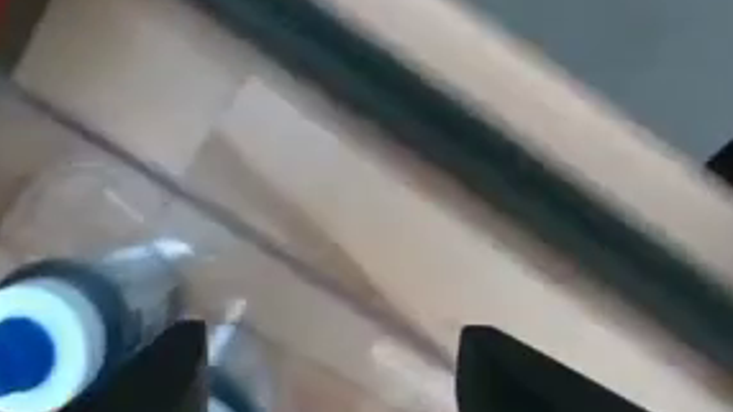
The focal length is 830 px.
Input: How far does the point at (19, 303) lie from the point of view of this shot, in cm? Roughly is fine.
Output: I'd say 16 centimeters.
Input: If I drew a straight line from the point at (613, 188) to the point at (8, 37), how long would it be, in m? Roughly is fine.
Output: It's about 0.19 meters.
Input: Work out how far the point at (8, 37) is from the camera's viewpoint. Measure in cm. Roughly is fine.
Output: The point at (8, 37) sits about 24 centimeters away.
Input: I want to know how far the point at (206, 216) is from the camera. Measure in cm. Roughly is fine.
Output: Looks like 26 centimeters.
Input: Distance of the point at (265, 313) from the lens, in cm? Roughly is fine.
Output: Depth: 26 centimeters.
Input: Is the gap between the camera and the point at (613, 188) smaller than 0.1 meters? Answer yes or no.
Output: no
